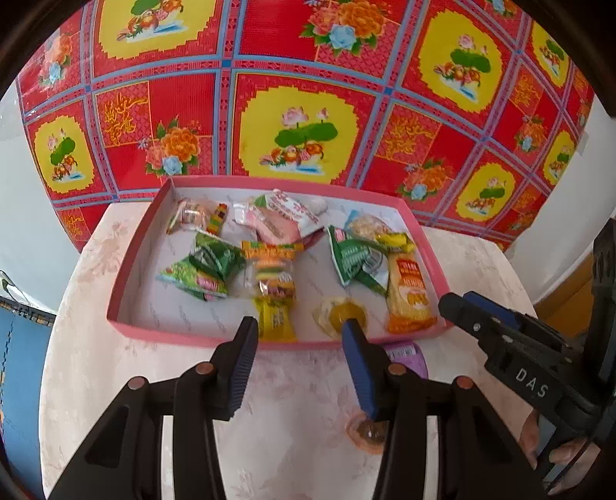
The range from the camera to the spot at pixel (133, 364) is 12.9 centimeters.
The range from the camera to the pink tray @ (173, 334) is 12.4 centimeters.
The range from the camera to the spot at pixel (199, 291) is 15.4 centimeters.
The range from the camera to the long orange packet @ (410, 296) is 18.5 centimeters.
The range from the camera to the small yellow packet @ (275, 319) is 15.6 centimeters.
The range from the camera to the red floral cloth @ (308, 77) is 15.6 centimeters.
